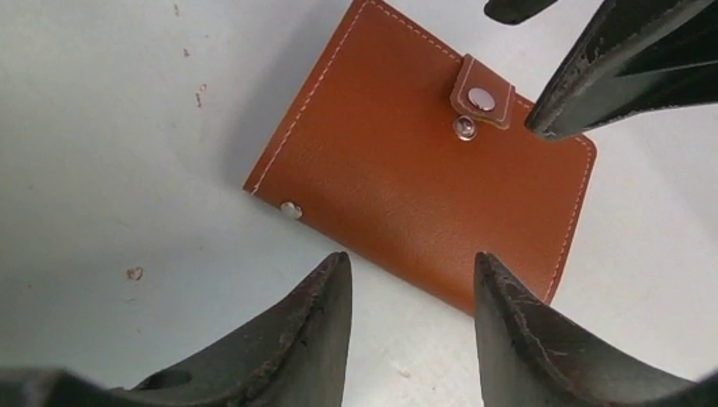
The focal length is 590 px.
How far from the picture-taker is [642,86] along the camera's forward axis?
136 millimetres

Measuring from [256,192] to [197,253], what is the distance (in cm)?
2.5

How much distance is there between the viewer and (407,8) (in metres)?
0.226

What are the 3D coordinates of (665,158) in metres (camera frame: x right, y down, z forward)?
(0.142, -0.021, 0.256)

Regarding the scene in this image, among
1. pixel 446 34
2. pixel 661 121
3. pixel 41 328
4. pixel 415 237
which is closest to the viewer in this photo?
pixel 41 328

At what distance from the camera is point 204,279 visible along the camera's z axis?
17.4cm

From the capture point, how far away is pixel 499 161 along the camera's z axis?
0.635 feet

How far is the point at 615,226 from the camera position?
0.234 metres

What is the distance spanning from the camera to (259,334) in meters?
0.095

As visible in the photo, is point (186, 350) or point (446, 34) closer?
point (186, 350)

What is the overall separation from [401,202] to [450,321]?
4.8 cm

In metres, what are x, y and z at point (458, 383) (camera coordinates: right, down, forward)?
(0.033, 0.060, 0.192)

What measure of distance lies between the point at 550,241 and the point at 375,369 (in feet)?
0.234

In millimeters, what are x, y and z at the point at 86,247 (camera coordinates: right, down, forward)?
(-73, 12, 166)

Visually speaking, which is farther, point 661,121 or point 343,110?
point 661,121

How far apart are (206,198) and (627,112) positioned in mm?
123

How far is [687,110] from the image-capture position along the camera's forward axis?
27.0 cm

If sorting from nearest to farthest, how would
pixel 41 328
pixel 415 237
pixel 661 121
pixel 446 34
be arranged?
pixel 41 328 → pixel 415 237 → pixel 446 34 → pixel 661 121

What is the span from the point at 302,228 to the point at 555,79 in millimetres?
91

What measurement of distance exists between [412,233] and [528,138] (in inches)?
2.24

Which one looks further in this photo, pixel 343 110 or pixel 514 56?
pixel 514 56

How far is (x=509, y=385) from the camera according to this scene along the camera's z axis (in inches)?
3.42

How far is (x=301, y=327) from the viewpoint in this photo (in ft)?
0.316
